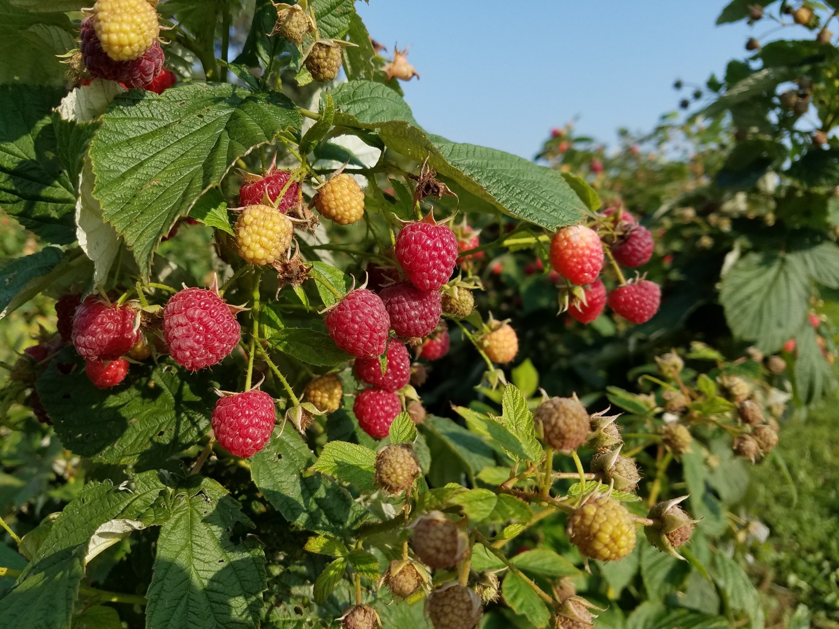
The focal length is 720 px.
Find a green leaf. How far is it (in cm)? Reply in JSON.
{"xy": [176, 152], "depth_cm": 20.4}
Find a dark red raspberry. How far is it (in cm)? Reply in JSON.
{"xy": [119, 68], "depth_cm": 20.2}
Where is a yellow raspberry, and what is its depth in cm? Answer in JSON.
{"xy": [602, 529], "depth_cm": 17.2}
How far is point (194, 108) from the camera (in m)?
0.216
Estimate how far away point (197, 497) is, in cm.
23.3
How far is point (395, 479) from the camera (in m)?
0.191
